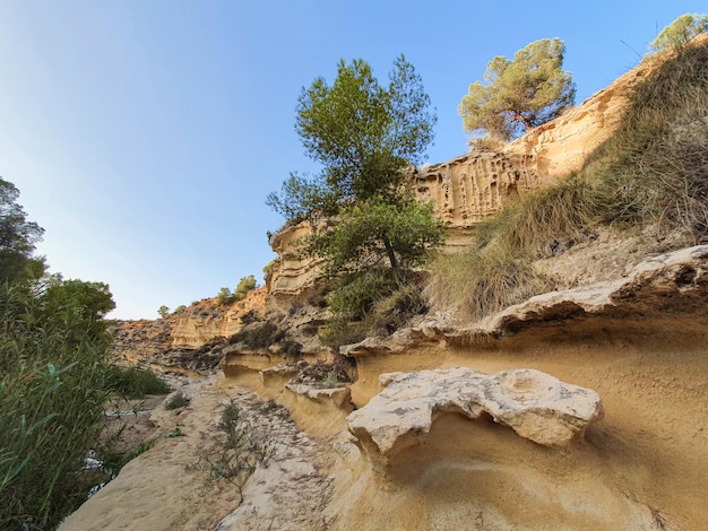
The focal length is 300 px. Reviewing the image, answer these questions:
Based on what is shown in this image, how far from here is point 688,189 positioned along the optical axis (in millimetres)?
2436

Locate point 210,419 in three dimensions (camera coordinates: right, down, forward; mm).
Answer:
(-3121, 3367, 6492)

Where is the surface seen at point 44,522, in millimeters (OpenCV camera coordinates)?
(-2344, 1950, 2256)

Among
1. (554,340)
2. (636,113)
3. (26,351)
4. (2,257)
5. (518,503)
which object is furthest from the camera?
(2,257)

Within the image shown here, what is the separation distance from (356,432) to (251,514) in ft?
4.15

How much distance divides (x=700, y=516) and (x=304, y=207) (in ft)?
23.2

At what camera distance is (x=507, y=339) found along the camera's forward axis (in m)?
2.76

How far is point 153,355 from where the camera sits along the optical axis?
22984 millimetres

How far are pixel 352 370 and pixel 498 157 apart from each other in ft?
36.4

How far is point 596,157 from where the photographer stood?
4.79 metres

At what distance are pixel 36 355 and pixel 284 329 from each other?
9511 mm

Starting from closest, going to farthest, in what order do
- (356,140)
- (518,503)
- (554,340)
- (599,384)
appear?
(518,503) < (599,384) < (554,340) < (356,140)

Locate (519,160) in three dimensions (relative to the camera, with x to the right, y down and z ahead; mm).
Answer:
(7019, -4432, 12609)

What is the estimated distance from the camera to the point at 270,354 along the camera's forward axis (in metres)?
11.8

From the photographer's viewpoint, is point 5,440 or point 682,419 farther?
point 5,440

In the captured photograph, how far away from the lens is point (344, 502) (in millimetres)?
2156

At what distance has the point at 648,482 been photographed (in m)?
1.49

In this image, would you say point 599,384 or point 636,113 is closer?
point 599,384

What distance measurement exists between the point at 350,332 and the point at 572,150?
11.3 m

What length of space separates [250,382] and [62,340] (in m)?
9.69

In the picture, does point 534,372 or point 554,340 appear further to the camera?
point 554,340

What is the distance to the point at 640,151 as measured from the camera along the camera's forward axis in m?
3.59

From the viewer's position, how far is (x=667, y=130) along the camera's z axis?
132 inches
